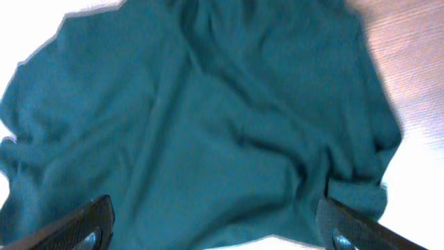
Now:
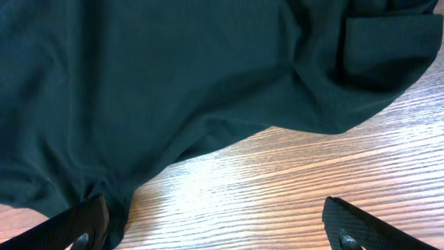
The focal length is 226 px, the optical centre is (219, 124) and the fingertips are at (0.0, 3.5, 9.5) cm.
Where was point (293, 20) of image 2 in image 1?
[296, 173]
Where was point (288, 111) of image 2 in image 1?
[290, 229]
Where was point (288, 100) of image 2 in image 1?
[290, 222]
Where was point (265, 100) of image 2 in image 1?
[274, 219]
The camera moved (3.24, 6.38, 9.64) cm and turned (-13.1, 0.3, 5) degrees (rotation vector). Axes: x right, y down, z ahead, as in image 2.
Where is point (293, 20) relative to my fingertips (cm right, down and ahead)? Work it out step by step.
Match in image 1: (296, 173)
Lens distortion: small
Corrected for the turn = (296, 173) rotated by (13.1, -0.3, -5) degrees = (295, 114)
Parallax in y = 114 - 20 = 94 px
Pixels from centre = 114 - 124 = -10 px
Depth = (focal length × move down - pixels from centre × move ahead) / parallax = (226 × 6.38 - (-10) × 9.64) / 94 = (1441.88 - (-96.4)) / 94 = 1538.28 / 94 = 16.4 cm
Right of the camera = (x - centre x) × depth / focal length = (293 - 219) × 16.4 / 226 = 5.4 cm
Down from the camera = (y - centre y) × depth / focal length = (20 - 124) × 16.4 / 226 = -7.5 cm
Offset = (right, down, depth) - fingertips = (5.4, -7.5, 16.4) - (0.0, 3.5, 9.5) = (5.4, -11.0, 6.9) cm
Between the fingers? no
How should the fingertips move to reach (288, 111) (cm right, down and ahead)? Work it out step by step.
Match in image 1: (290, 229)
Lens distortion: small
Corrected for the turn = (290, 229) rotated by (13.1, -0.3, -5) degrees = (290, 165)
Parallax in y = 165 - 111 = 54 px
Pixels from centre = 165 - 124 = 41 px
Depth = (focal length × move down - pixels from centre × move ahead) / parallax = (226 × 6.38 - 41 × 9.64) / 54 = (1441.88 - 395.24) / 54 = 1046.64 / 54 = 19.4 cm
Right of the camera = (x - centre x) × depth / focal length = (288 - 219) × 19.4 / 226 = 5.9 cm
Down from the camera = (y - centre y) × depth / focal length = (111 - 124) × 19.4 / 226 = -1.1 cm
Offset = (right, down, depth) - fingertips = (5.9, -1.1, 19.4) - (0.0, 3.5, 9.5) = (5.9, -4.6, 9.9) cm
Between the fingers? no
